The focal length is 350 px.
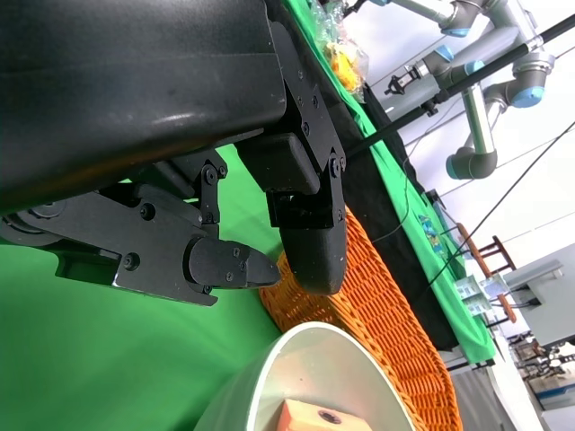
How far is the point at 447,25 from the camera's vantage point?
1424mm

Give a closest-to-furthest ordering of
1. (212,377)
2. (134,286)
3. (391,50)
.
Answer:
(134,286)
(212,377)
(391,50)

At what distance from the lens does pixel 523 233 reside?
1792 mm

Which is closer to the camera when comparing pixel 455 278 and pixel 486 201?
pixel 455 278

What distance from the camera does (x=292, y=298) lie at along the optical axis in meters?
0.332

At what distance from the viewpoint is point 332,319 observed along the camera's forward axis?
1.002 feet

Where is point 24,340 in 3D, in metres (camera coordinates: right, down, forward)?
(-0.141, 0.065, 0.182)

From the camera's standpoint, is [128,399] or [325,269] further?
[128,399]

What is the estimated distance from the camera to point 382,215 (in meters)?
0.940

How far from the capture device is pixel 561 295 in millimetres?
1268

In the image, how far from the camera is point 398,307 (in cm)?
46.6

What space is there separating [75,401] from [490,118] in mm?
1714

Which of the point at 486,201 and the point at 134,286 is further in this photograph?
the point at 486,201

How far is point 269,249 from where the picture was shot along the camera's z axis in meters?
0.417

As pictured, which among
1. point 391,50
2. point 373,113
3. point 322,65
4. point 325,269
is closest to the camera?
point 325,269

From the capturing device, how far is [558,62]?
1.620 m

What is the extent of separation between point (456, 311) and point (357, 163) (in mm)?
478

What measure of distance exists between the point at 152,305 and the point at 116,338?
0.117 ft

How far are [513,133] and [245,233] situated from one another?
1828mm

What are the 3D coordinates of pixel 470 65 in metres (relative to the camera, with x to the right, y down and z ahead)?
(0.648, -0.554, 1.279)

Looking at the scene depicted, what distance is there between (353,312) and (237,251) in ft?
0.638

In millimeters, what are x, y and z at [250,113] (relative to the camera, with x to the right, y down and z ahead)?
(-11, -25, 85)

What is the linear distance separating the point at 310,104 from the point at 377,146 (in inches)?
34.83
